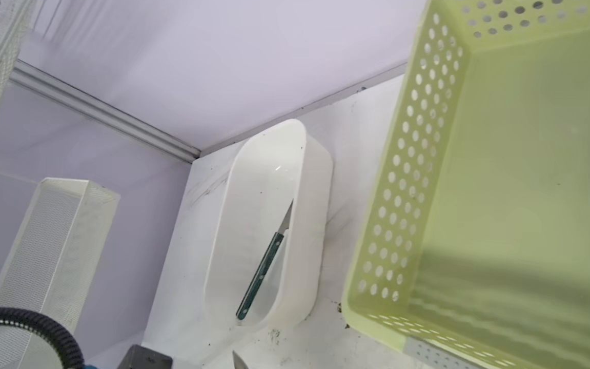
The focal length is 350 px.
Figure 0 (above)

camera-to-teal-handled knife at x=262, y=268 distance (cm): 46.0
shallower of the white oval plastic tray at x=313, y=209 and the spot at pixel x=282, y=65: white oval plastic tray at x=313, y=209
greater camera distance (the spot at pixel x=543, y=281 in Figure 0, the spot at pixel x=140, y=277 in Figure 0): spot at pixel x=140, y=277 in Figure 0
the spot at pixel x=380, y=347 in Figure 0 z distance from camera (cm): 31.6
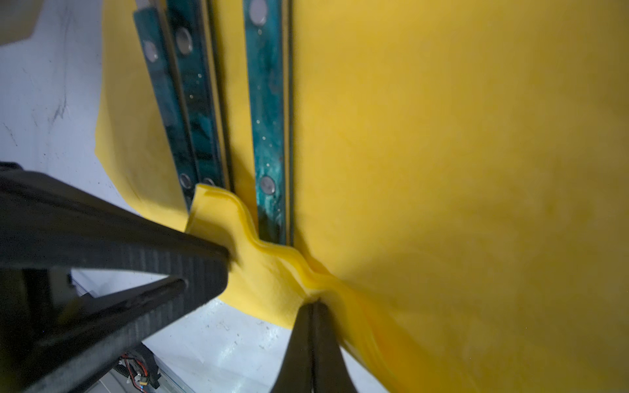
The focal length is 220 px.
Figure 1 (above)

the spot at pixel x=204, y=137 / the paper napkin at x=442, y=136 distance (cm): 7.6
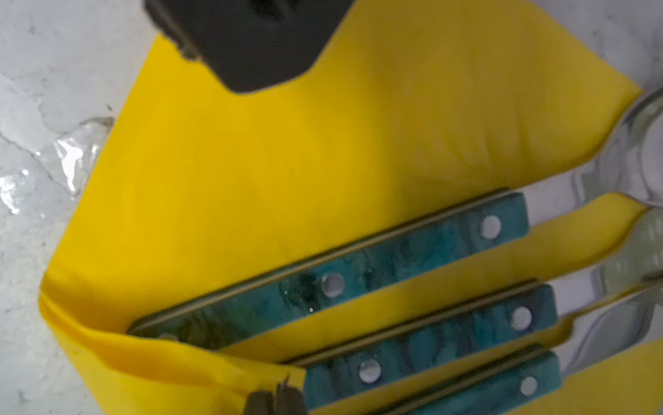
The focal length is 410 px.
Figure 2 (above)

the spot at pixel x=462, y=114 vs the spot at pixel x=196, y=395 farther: spot at pixel x=462, y=114
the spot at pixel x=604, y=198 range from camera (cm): 14.3
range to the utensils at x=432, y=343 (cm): 12.6
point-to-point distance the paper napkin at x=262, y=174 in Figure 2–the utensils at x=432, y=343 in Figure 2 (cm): 6.6
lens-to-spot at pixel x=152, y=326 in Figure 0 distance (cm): 70.9
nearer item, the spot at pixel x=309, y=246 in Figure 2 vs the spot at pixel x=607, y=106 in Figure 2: spot at pixel x=309, y=246 in Figure 2
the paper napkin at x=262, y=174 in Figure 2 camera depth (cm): 10.9
